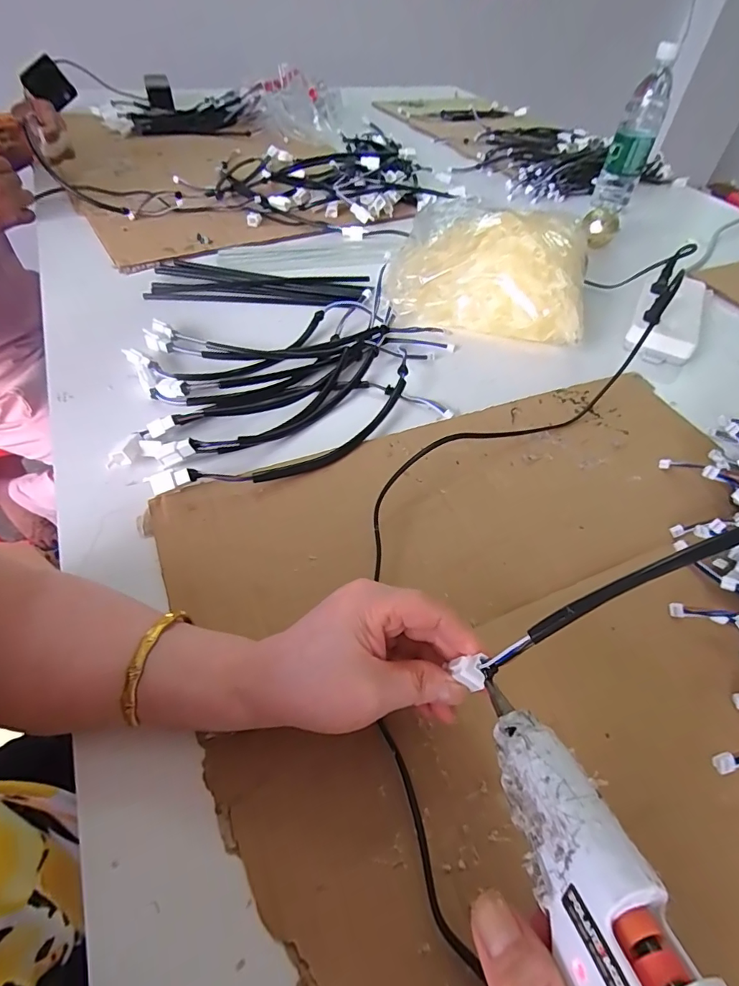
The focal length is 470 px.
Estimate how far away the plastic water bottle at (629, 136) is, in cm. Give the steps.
Endpoints: (673, 43), (605, 209)
True span ≈ 30.1 cm
Span in the image = √((673 − 605)² + (209 − 43)²) = 179 px
Depth = focal length × true span ÷ span in the image = 470 × 30.1 ÷ 179 = 79.0 cm
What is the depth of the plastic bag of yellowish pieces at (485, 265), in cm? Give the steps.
Endpoints: (389, 256), (583, 285)
True span ≈ 23.9 cm
Span in the image = √((583 − 389)² + (285 − 256)²) = 196 px
Depth = focal length × true span ÷ span in the image = 470 × 23.9 ÷ 196 = 57.3 cm
